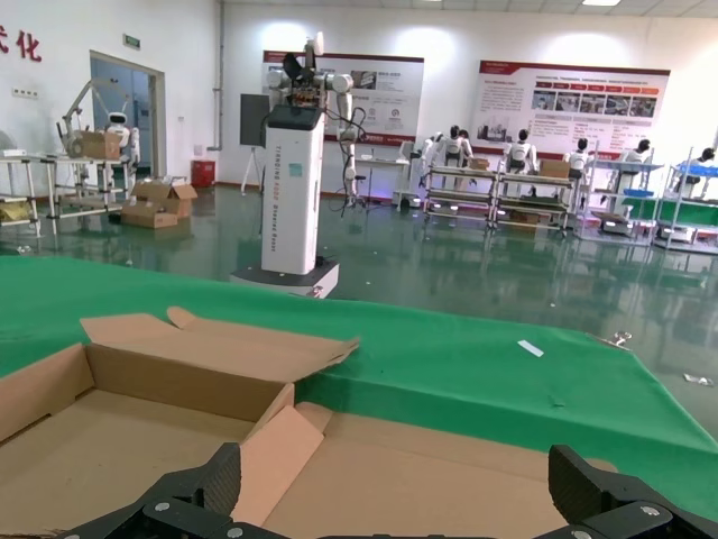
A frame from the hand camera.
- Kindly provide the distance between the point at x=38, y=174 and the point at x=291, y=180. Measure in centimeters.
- Around 358.9 cm, point to point.
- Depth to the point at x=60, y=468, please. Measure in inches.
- About 14.6 in.
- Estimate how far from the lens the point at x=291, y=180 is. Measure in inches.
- It's 98.2 in away.
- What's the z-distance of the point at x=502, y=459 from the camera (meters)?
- Estimated at 0.429 m.
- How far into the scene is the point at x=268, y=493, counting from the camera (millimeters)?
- Somewhere near 331 mm.
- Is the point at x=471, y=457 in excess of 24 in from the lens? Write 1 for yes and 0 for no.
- 0
